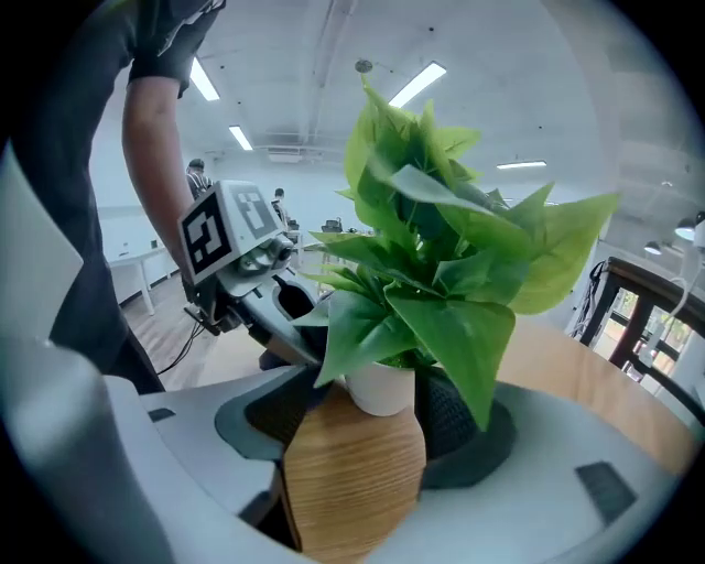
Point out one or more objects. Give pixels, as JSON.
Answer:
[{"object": "small white pot", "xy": [380, 387]}]

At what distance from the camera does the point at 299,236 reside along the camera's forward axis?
3.617 metres

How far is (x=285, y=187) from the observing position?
4294 mm
